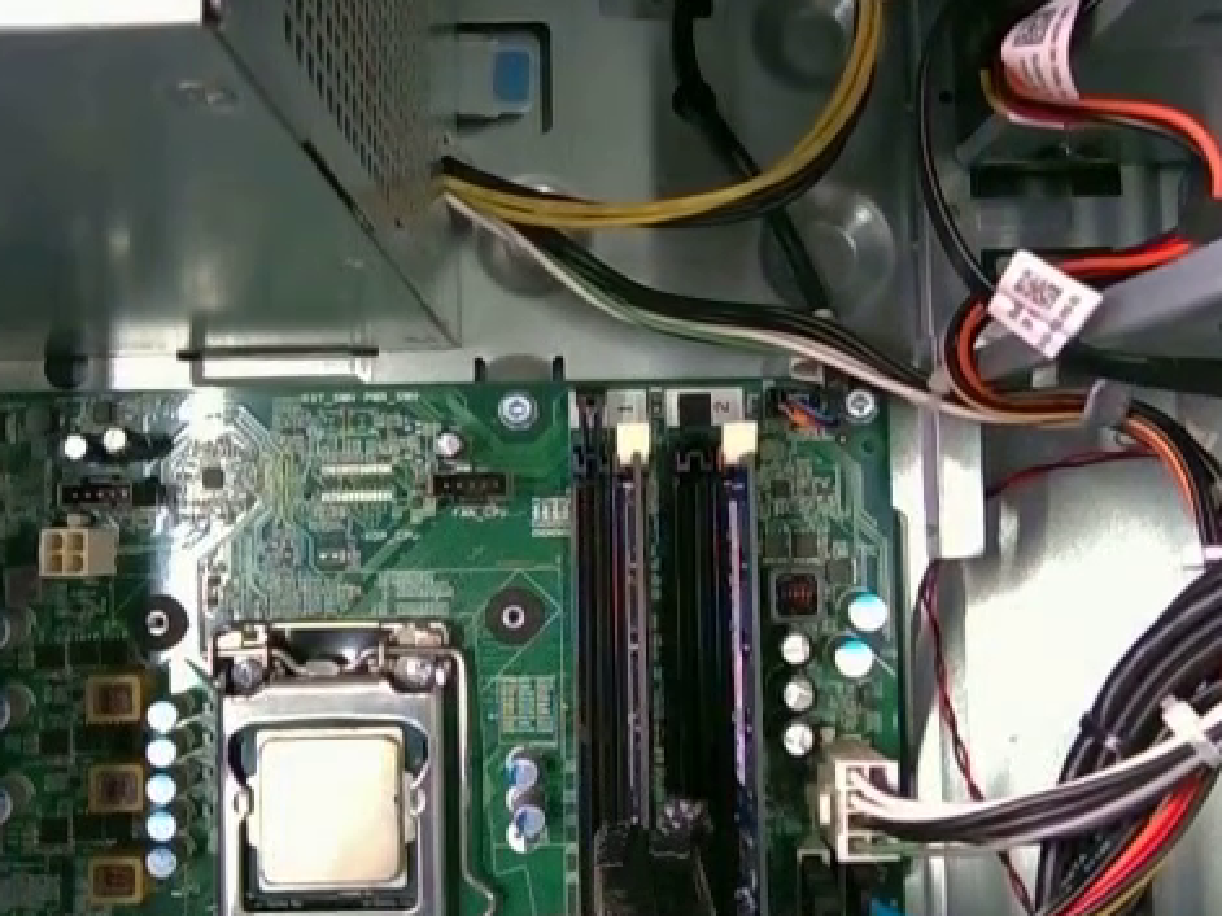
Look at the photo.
How far from the camera would you say the square processor socket @ (330, 829) is? (Unit: millimeters) 209
To grasp the square processor socket @ (330, 829), what opening width is needed? (Unit: millimeters) 32
What's the straight distance from the square processor socket @ (330, 829) over to the motherboard @ (167, 704)? (Unit: millimeters) 42
